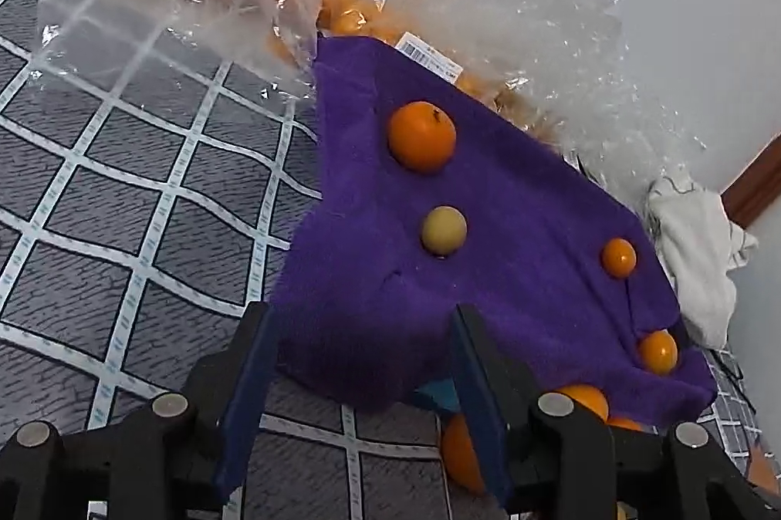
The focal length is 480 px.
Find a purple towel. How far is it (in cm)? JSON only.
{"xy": [363, 300], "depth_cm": 15.4}
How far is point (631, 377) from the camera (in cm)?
22.3
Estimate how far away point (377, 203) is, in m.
0.192
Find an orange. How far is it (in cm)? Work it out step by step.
Pixel: (418, 130)
Opposite edges: (395, 111), (446, 162)
Apparent span = √((446 − 395)² + (162 − 111)²) = 72 px
Real span ≈ 4.3 cm
Distance = focal length × real span ÷ apparent span = 480 × 4.3 ÷ 72 = 28.7 cm
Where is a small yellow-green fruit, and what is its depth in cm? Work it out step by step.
Pixel: (444, 231)
Opposite edges: (426, 249), (461, 213)
Apparent span = √((461 − 426)² + (249 − 213)²) = 50 px
Real span ≈ 2.6 cm
Distance = focal length × real span ÷ apparent span = 480 × 2.6 ÷ 50 = 25.0 cm
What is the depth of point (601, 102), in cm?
46.2
